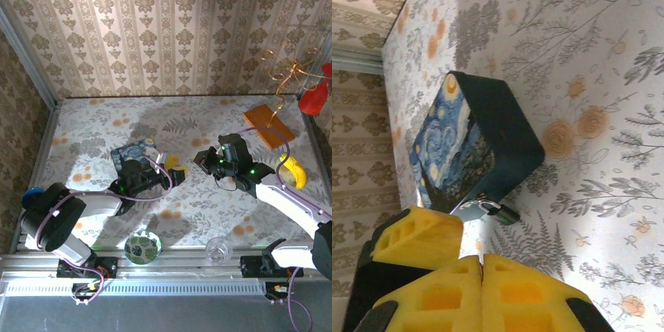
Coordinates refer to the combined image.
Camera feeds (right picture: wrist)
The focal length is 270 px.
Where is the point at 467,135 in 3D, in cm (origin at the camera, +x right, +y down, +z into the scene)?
(-3.2, -3.2, 27.9)

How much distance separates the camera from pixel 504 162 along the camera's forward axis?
25.7 cm

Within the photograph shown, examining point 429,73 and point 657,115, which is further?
point 429,73

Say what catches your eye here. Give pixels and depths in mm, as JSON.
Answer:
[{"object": "blue swirly-painted box", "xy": [462, 138], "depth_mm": 286}]

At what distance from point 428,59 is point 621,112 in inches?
15.18

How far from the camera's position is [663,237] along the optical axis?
214 millimetres

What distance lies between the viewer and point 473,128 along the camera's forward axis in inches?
10.59

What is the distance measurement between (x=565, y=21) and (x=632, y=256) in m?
0.224

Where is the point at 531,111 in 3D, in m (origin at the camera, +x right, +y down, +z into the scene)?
(0.037, -0.062, 0.309)

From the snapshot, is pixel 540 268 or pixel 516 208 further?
pixel 516 208

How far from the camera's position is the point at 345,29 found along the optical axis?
0.627 metres

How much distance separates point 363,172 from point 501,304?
0.734 meters

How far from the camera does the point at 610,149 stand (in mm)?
242

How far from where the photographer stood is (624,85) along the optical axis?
229mm

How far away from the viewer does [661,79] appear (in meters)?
0.208

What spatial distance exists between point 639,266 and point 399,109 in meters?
0.578

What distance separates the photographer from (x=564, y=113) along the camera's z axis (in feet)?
0.905

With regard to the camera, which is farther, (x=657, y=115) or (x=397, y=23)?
(x=397, y=23)
